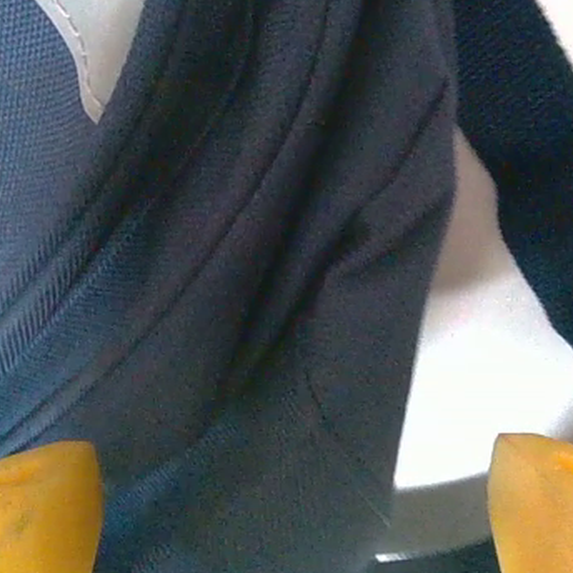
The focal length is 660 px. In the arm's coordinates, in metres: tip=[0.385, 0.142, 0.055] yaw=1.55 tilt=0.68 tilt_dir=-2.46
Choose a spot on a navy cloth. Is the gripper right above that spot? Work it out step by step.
Navy cloth: pixel (184, 282)
Spot straight below the gripper: (295, 472)
Offset right in the image ≈ -0.009 m
Offset up in the image ≈ 0.028 m
Image right, in the arm's axes = (cos(yaw), sin(yaw)) = (cos(1.55), sin(1.55)) = (0.021, 1.000)
Image up, in the arm's axes = (-sin(yaw), cos(yaw)) = (-1.000, 0.021)
Move = offset right * image right + offset up * image up = -0.009 * (0.021, 1.000) + 0.028 * (-1.000, 0.021) = (-0.028, -0.008) m
Goal = tip + move = (0.385, 0.142) + (-0.028, -0.008) = (0.357, 0.134) m
Distance to move = sqrt((-0.028)^2 + (-0.008)^2) = 0.029 m
Lined up (within 0.02 m)? 0.029 >= 0.02, so no
